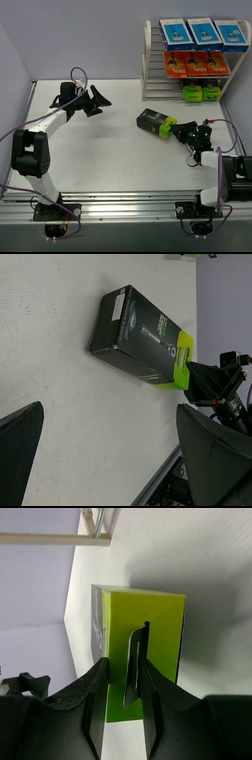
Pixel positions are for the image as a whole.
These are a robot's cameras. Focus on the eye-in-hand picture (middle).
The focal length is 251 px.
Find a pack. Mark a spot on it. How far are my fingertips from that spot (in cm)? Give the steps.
Where the fingertips would meet: pixel (110, 407), depth ≈ 14.9 cm
Pack: pixel (139, 341), depth ≈ 34.9 cm
Ahead = object depth - fingertip depth = 34.9 - 14.9 = 20.0 cm
Right of the fingertips ≈ 3.4 cm
Down from the fingertips ≈ -6.8 cm
Straight-line distance = sqrt(ahead^2 + right^2 + down^2) = sqrt(20.0^2 + 3.4^2 + (-6.8)^2) = 21.4 cm
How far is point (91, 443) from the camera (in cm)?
39.6
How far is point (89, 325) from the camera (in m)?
0.366
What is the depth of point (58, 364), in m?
0.325
